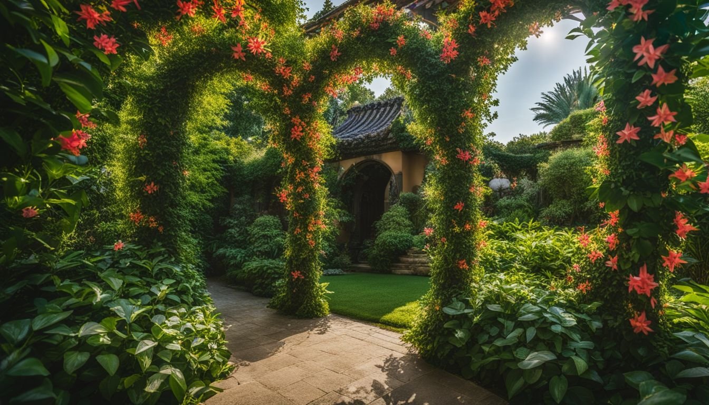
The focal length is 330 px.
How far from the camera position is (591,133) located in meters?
2.68

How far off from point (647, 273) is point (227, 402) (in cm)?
298

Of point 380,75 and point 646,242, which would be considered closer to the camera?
point 646,242

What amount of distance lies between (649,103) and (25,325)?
145 inches

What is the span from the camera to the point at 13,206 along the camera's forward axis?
161 centimetres

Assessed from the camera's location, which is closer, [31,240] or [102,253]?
[31,240]

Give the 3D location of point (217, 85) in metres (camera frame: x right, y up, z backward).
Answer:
(-1.91, 1.62, -4.62)

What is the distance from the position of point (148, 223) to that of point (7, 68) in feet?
9.26

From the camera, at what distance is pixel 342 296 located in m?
6.26

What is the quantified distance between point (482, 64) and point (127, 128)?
4.51 metres

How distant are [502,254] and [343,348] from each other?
260cm

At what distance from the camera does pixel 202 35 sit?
13.7ft

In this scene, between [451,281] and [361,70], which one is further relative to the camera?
[361,70]

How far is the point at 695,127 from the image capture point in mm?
2215

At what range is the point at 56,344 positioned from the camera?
69.0 inches

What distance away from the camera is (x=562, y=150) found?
10.8 meters

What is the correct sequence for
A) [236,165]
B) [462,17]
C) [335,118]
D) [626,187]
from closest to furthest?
1. [626,187]
2. [462,17]
3. [236,165]
4. [335,118]

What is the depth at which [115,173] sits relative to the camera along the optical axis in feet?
14.6

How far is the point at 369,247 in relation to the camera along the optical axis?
11266 mm

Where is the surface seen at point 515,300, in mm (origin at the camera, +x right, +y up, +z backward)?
(1358, -829, -2803)

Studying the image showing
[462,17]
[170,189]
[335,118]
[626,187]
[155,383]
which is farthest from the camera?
[335,118]

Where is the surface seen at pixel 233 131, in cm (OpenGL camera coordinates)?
(-661, 387, -1816)

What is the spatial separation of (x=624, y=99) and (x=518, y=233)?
3501mm
